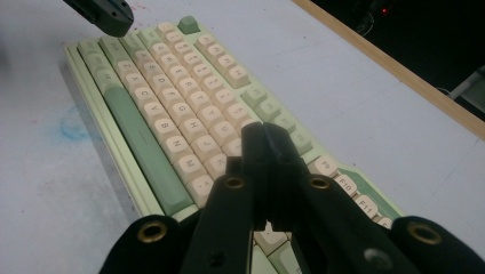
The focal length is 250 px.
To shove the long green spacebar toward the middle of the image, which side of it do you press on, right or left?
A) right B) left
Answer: B
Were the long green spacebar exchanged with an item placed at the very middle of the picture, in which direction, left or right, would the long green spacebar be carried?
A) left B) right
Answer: B
